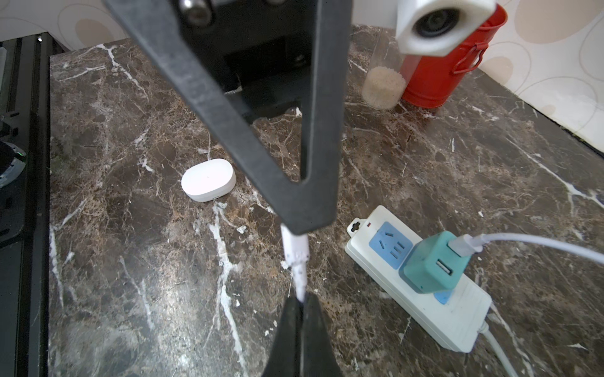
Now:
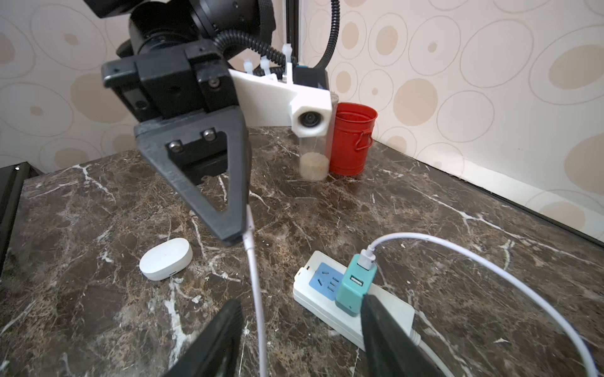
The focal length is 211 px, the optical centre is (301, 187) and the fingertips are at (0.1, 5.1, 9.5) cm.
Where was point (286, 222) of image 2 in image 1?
[341, 158]
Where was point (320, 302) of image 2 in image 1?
[379, 266]
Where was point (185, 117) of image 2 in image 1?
out of view
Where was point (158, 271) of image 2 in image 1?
[202, 194]
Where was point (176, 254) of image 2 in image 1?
[220, 179]
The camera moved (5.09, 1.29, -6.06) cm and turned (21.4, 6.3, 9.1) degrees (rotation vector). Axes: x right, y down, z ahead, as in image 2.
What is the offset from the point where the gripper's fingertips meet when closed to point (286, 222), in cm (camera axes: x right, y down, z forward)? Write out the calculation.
Match in image 1: (341, 158)
Lens distortion: small
Corrected for the turn = (341, 158) rotated by (-21.4, -6.3, -9.1) degrees = (319, 233)
Disparity in x = 319 - 286 = 33 px
Pixels from centre = 319 - 301 = 18 px
Depth = (focal length * move right - pixels from centre * move ahead) / disparity = (211 * 5.09 - 18 * (-6.06)) / 33 = (1073.99 - (-109.08)) / 33 = 1183.07 / 33 = 35.9 cm
Right of the camera: about -2.4 cm
Down from the camera: about 5.5 cm
From the fingertips = (right, down, depth) - fingertips = (-2.4, 5.5, 35.9) - (0.1, 5.1, 9.5) = (-2.5, 0.4, 26.4) cm
If I closed now, would that point be between the fingertips? no
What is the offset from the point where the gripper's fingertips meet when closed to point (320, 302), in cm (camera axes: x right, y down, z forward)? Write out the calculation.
Match in image 1: (379, 266)
Lens distortion: small
Corrected for the turn = (379, 266) rotated by (-21.4, -6.3, -9.1) degrees = (389, 354)
Disparity in x = 389 - 320 = 69 px
Pixels from centre = 389 - 301 = 88 px
Depth = (focal length * move right - pixels from centre * move ahead) / disparity = (211 * 5.09 - 88 * (-6.06)) / 69 = (1073.99 - (-533.28)) / 69 = 1607.27 / 69 = 23.3 cm
Right of the camera: about 2.1 cm
Down from the camera: about 11.9 cm
From the fingertips = (right, down, depth) - fingertips = (2.1, 11.9, 23.3) - (0.1, 5.1, 9.5) = (2.0, 6.8, 13.8) cm
If I closed now, would that point be between the fingertips? no
